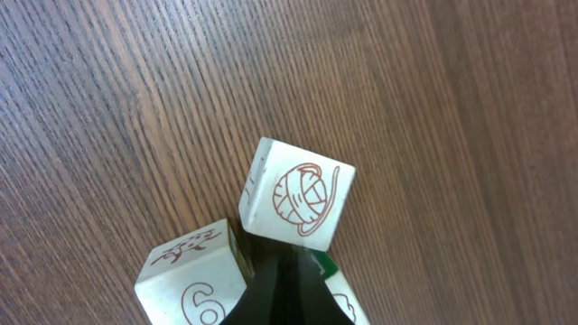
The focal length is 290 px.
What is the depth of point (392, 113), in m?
0.13
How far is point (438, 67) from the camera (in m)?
0.13
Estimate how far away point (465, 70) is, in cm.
13.4
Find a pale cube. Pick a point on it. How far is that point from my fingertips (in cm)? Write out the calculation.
Where the fingertips would meet: at (286, 267), depth ≈ 9.5 cm
Pale cube: at (298, 184), depth ≈ 9.4 cm
Ahead = object depth - fingertip depth = 9.4 - 9.5 = -0.1 cm
Right of the fingertips ≈ 0.4 cm
Down from the fingertips ≈ -2.7 cm
Distance = √(ahead² + right² + down²) = √((-0.1)² + 0.4² + (-2.7)²) = 2.7 cm
